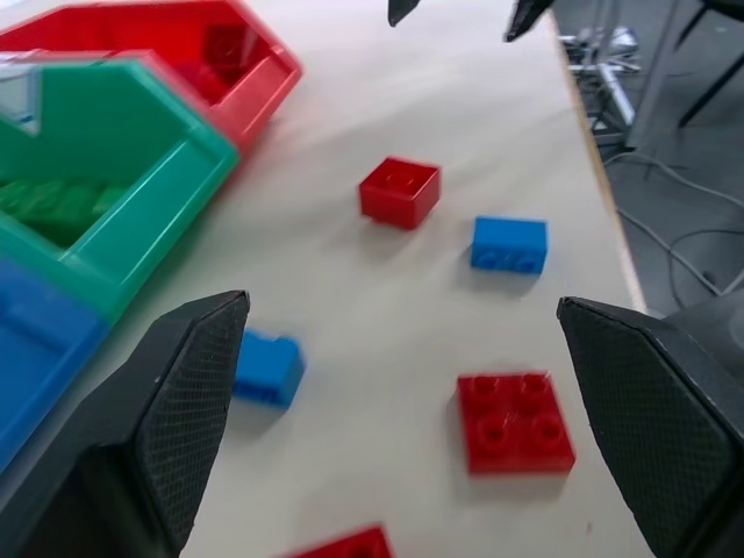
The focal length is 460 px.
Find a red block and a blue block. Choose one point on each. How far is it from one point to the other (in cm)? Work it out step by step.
Red block: pixel (515, 433), depth ≈ 14.3 cm
Blue block: pixel (507, 244), depth ≈ 20.1 cm
Offset in the image plane ≈ 6.5 cm
Depth offset = 20.1 − 14.3 = 5.8 cm
Distance = √(offset in the image plane² + depth offset²) = √(6.5² + 5.8²) = 8.7 cm
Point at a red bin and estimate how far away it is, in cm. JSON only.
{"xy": [210, 49], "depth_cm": 31.8}
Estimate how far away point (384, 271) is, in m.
0.213
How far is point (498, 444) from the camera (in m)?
0.138
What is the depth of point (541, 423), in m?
0.142
